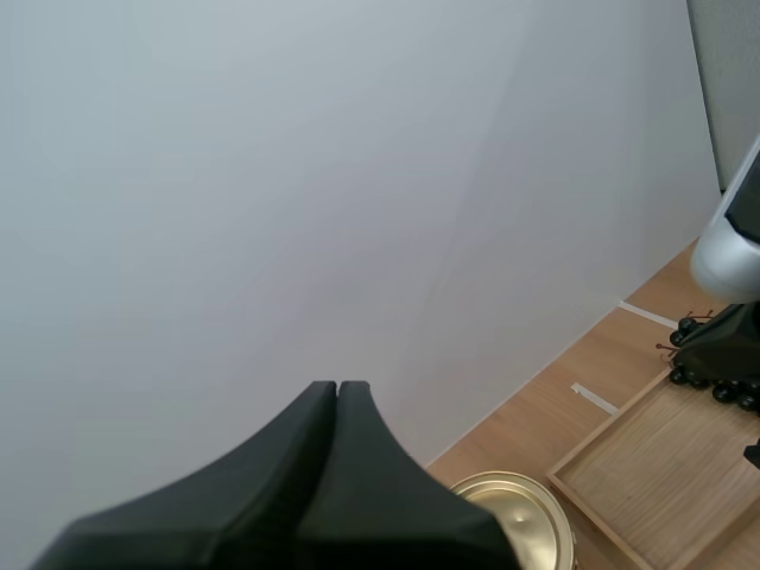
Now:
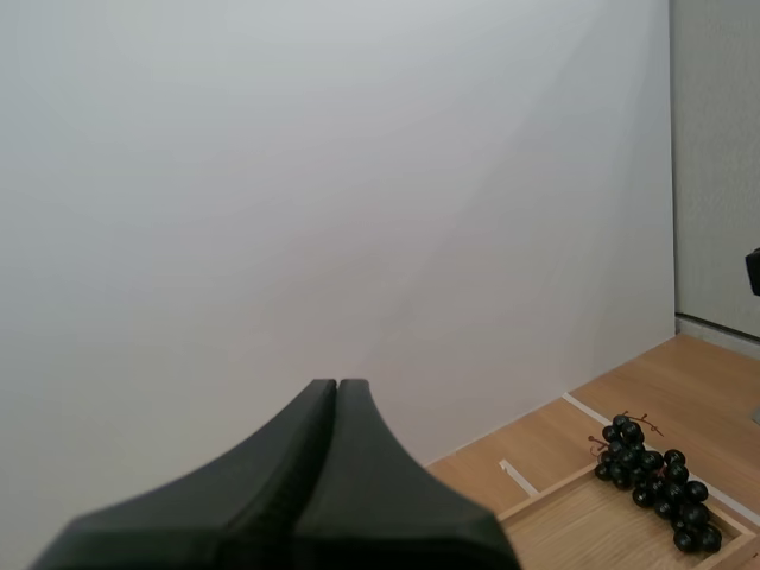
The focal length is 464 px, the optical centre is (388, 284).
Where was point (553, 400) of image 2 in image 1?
[611, 312]
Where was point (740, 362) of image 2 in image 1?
out of view
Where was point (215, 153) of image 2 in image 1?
[223, 182]
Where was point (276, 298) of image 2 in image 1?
[322, 299]
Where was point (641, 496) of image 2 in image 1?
[722, 393]
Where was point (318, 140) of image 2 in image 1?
[317, 135]
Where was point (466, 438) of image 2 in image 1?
[534, 371]
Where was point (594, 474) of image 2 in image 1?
[669, 380]
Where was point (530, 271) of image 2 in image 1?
[560, 196]
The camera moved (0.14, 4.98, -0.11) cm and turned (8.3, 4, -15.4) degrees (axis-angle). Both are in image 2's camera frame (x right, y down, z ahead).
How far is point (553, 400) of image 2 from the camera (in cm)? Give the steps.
Same point in image 1: (611, 312)
Lens distortion: small
Corrected for the turn = (611, 312) rotated by (-8.3, -4, 15.4) degrees = (554, 432)
Shift in y = 432 − 400 = 32 px
Pixels from centre = 432 − 284 = 148 px
Depth = (focal length × move down − pixels from centre × move ahead) / shift = (464 × 4.98 − 148 × (-0.11)) / 32 = (2310.72 − (-16.28)) / 32 = 2327 / 32 = 72.7 cm
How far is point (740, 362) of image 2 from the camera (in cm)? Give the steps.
Same point in image 1: out of view, so can't triangulate
Estimated depth ≈ 71.3 cm
